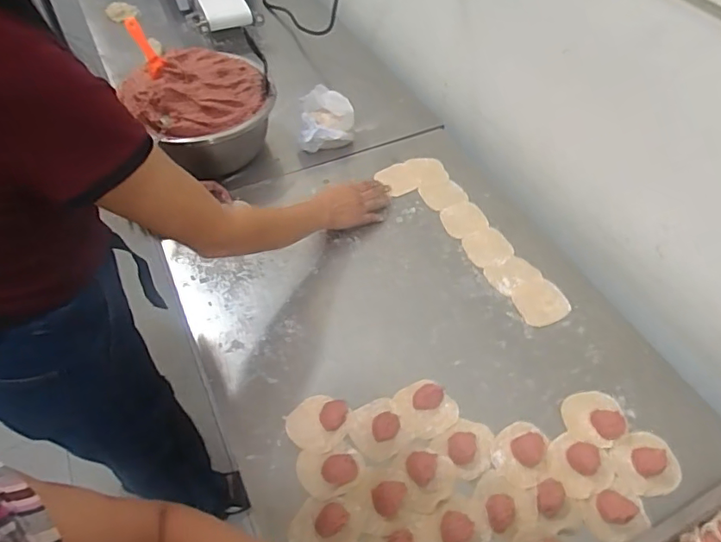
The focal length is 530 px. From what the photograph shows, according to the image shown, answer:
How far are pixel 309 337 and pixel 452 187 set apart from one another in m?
0.429

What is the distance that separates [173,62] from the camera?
1.003 m

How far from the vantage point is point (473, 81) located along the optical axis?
112.0 cm

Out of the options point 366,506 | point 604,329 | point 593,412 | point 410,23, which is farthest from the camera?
point 410,23

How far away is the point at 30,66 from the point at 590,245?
82.8cm

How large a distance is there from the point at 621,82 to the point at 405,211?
0.399 metres

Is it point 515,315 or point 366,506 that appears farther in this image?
point 515,315

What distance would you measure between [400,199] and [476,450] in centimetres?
48.8

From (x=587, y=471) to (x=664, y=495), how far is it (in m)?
0.093

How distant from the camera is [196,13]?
4.997 ft

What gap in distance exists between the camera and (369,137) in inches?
45.84

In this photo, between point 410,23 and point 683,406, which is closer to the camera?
point 683,406

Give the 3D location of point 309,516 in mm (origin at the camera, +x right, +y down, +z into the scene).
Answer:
(-62, 298, 641)

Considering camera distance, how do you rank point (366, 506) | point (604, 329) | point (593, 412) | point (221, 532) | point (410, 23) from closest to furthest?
point (221, 532) < point (366, 506) < point (593, 412) < point (604, 329) < point (410, 23)

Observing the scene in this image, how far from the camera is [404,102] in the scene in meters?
1.270

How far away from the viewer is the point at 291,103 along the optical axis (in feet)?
4.053

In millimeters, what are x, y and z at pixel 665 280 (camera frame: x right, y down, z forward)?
(462, 15, 798)

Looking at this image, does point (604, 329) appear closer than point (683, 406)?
No

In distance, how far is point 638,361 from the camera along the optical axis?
2.575ft

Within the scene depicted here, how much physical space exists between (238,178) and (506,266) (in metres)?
0.554

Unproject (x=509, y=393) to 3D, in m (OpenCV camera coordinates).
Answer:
(0.209, 0.172, 0.742)

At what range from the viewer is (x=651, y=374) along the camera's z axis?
0.767 meters

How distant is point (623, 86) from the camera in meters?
0.784
